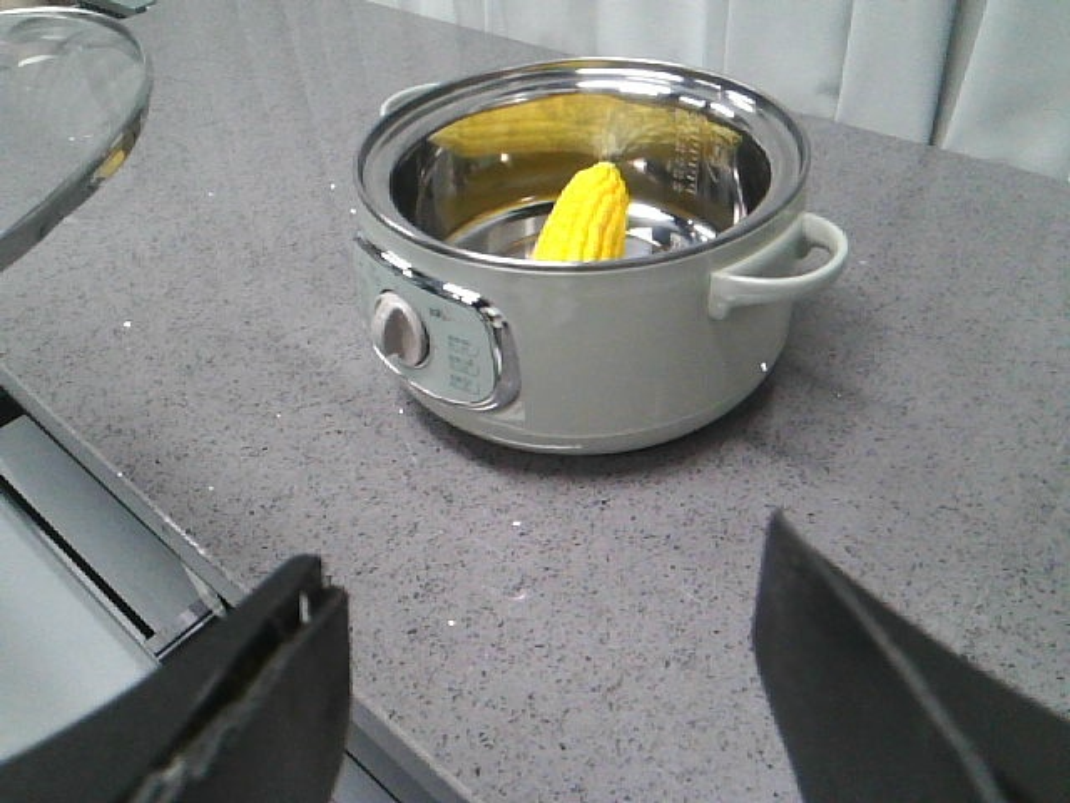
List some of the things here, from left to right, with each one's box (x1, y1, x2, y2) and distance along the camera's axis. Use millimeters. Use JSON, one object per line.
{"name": "gray cooking pot", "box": [354, 59, 848, 453], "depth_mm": 513}
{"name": "yellow corn cob", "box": [431, 94, 741, 161], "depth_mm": 523}
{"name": "yellow corn cob", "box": [532, 162, 629, 261], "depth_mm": 464}

